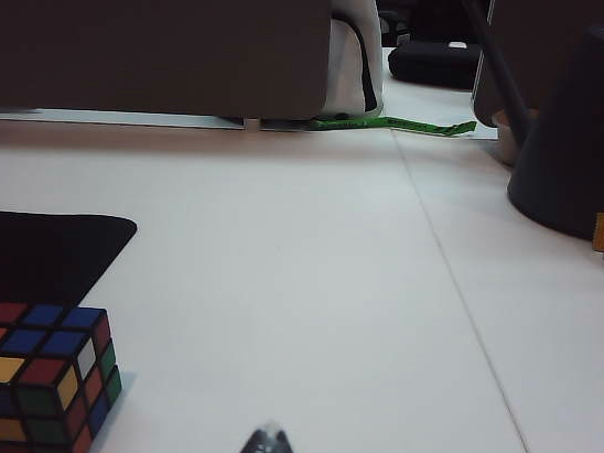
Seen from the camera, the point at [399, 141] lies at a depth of 68.5 cm.
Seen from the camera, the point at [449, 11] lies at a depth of 261.2 cm.
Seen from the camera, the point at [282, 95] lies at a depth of 66.9 cm.
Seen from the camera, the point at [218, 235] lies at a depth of 44.8 cm.
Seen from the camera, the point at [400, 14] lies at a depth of 341.4 cm.
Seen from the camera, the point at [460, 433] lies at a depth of 27.0 cm.
